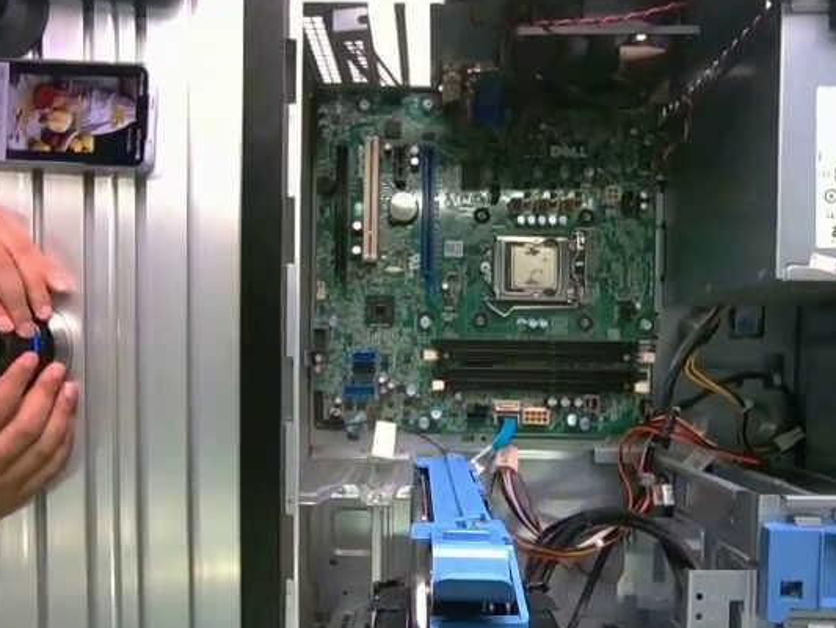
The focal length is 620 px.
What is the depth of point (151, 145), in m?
0.458
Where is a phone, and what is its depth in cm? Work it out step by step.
Pixel: (63, 113)
Edge pixels: (43, 164), (48, 62)
Size in pixels = √((48 - 43)² + (164 - 62)²) = 102 px
Actual size ≈ 7.5 cm
Distance from the camera = focal length × actual size / size in pixels = 620 × 7.5 / 102 = 45.6 cm
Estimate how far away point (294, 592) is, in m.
0.304
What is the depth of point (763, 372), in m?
0.449
